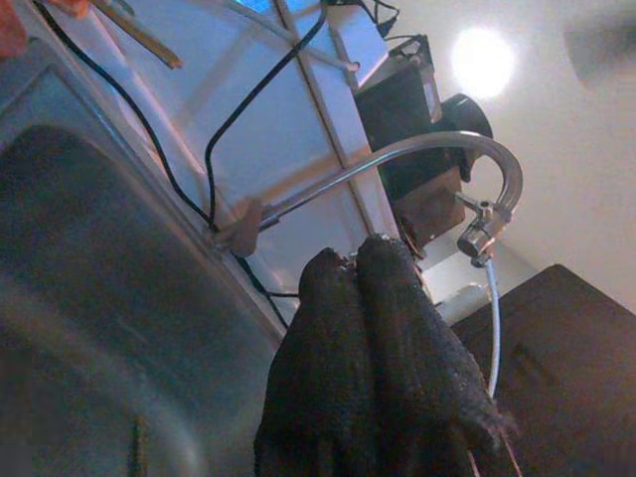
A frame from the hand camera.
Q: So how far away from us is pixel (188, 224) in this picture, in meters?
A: Approx. 0.442 m
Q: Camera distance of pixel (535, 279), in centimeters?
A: Approx. 67.5 cm
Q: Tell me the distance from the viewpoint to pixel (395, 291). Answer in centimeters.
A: Approx. 7.5 cm
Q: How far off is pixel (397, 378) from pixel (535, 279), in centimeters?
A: Approx. 70.8 cm
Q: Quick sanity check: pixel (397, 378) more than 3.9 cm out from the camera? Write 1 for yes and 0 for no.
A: 1
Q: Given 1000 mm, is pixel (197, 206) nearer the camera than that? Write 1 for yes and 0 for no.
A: 1
